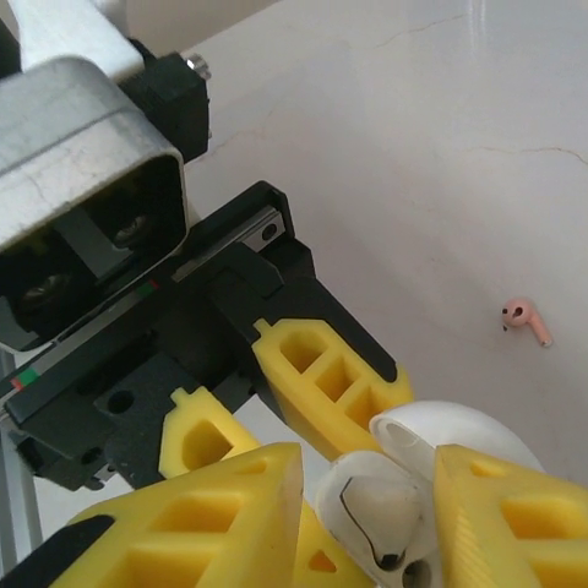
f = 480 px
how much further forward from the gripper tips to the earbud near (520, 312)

16.4 cm along the approach axis.

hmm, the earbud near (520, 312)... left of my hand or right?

The answer is right.

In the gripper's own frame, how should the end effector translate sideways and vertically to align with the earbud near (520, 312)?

You'd move 8.5 cm to the right and 5.5 cm down.

